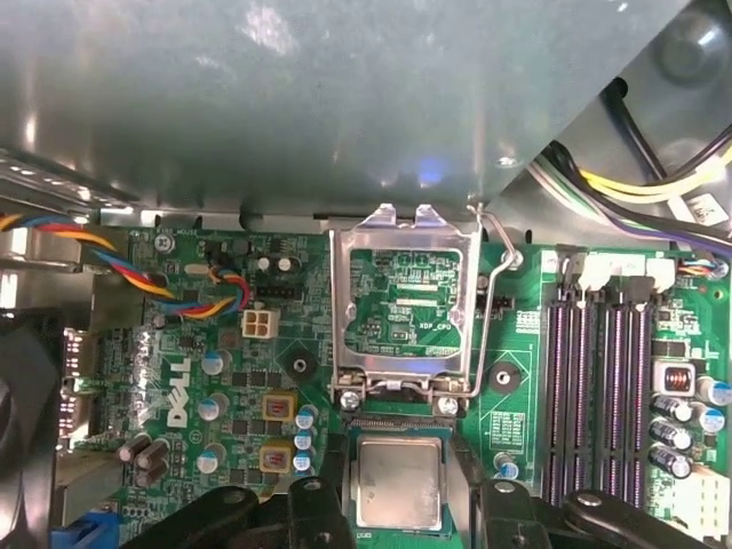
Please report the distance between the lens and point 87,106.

About 8.2 centimeters.

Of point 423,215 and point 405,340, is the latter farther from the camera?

yep

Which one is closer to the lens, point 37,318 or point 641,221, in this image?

Pretty sure it's point 37,318.

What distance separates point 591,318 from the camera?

It's roughly 15.9 centimeters from the lens.

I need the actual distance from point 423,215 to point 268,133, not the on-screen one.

~6.1 centimeters

